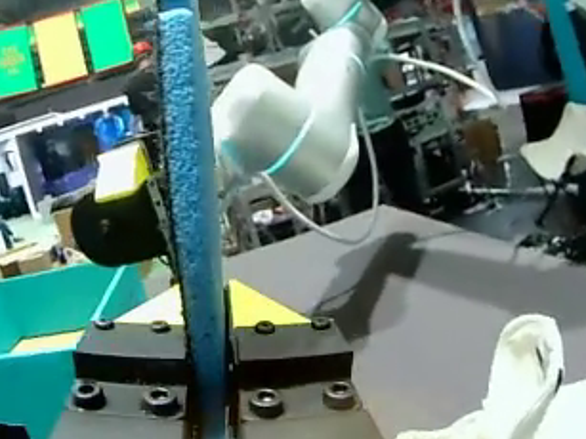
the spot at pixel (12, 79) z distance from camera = 4.90 m
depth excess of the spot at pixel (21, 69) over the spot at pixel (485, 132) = 1.85 m
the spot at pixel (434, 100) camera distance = 2.78 m
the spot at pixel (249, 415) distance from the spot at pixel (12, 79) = 6.81 m
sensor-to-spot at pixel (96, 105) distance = 5.31 m
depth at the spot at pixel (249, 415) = 0.07 m
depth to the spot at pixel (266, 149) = 0.43 m
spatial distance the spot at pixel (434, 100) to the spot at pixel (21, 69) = 5.87 m
